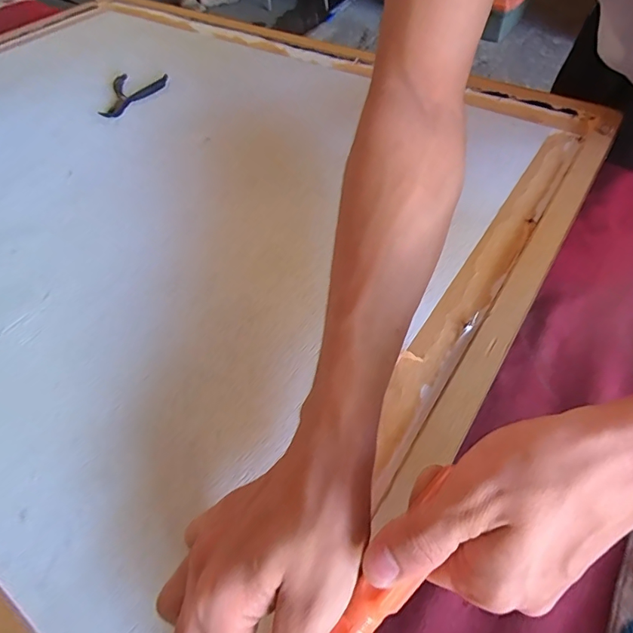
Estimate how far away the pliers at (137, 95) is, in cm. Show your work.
Opposite edges: (101, 116), (167, 74)
Actual size across the view ≈ 10.0 cm
Size in the image = √((167 − 101)² + (116 − 74)²) = 78 px
Focal length ≈ 430 px
Depth = focal length × actual size / size in the image = 430 × 10.0 / 78 = 55.1 cm
